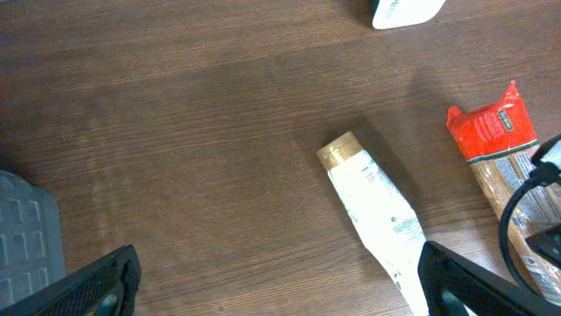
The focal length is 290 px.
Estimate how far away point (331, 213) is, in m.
0.344
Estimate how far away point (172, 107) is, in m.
0.362
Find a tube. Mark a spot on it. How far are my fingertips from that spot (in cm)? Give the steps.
Where the fingertips would meet: at (278, 259), depth ≈ 9.5 cm
Tube: at (380, 211), depth ≈ 30.6 cm
Forward = object depth − fingertip depth = 30.6 − 9.5 = 21.1 cm
Right of the fingertips ≈ 10.8 cm
Down from the fingertips ≈ 2.4 cm
Straight-line distance = √(forward² + right² + down²) = √(21.1² + 10.8² + 2.4²) = 23.8 cm
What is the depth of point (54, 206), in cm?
33.1
